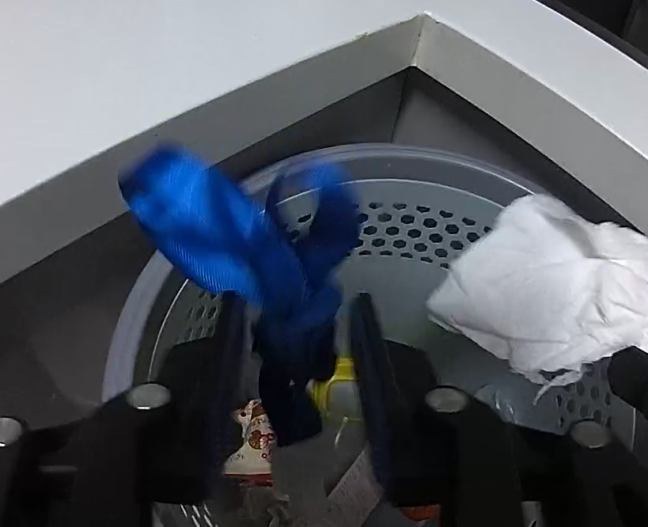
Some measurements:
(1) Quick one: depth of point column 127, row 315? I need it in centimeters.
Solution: 19.9 centimeters
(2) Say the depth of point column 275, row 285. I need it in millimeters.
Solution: 122 millimeters
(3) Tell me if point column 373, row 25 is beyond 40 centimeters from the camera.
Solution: No
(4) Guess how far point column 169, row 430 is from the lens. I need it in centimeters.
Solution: 7.9 centimeters
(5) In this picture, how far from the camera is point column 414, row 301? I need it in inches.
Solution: 14.0 inches
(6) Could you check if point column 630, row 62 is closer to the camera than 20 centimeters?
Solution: No
